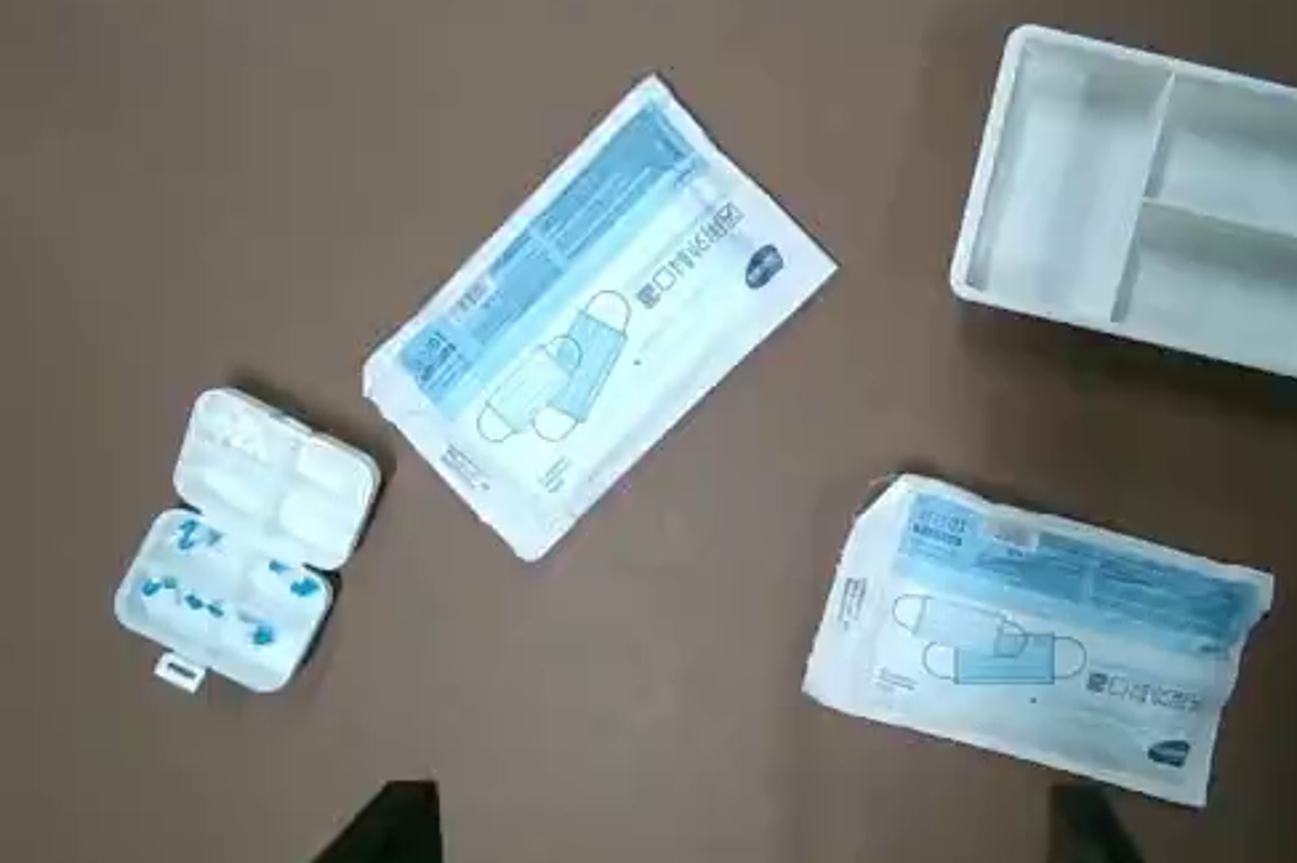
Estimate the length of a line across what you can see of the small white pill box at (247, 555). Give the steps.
Physical span ~ 10.8 cm
Edges: (159, 518), (331, 590)
Span in pixels = sqrt((331 - 159)**2 + (590 - 518)**2) = 186 px
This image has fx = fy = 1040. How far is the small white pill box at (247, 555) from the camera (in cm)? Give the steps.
Depth = focal length * physical span / span in pixels = 1040 * 10.8 / 186 = 60.4 cm
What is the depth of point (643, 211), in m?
0.57
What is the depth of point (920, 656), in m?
0.59
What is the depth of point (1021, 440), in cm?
58.9
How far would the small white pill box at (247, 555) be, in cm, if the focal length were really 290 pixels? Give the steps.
Depth = focal length * physical span / span in pixels = 290 * 10.8 / 186 = 16.8 cm
